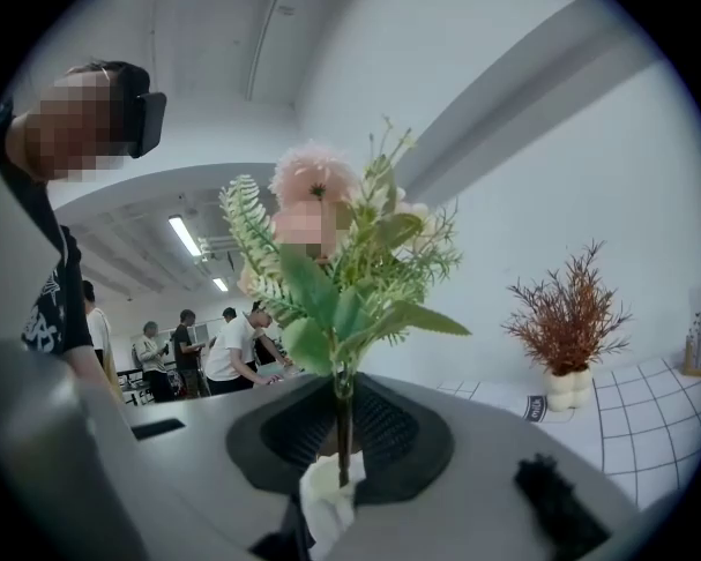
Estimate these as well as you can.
the surface at (314, 137) z distance from camera = 94.4 cm.
the surface at (327, 307) z distance from camera = 9.7 cm.
the surface at (486, 358) z distance from camera = 46.7 cm.
the surface at (492, 344) z distance from camera = 45.1 cm.
the surface at (422, 134) z distance from camera = 39.3 cm.
